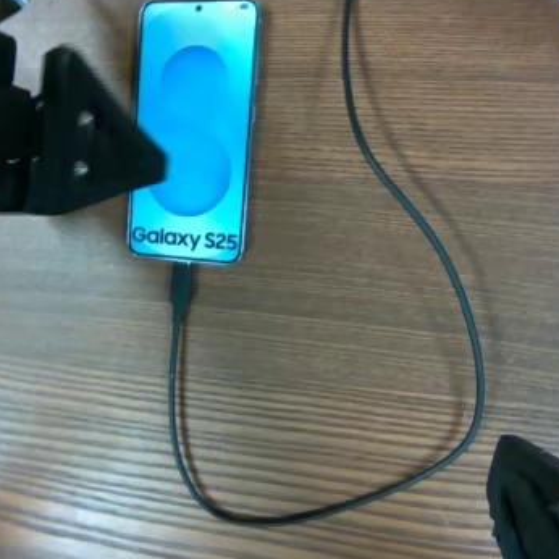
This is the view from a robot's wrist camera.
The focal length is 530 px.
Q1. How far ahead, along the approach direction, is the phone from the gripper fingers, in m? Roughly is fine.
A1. About 0.25m.

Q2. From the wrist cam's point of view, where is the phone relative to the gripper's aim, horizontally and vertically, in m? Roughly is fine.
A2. The move is 0.02m to the left and 0.07m up.

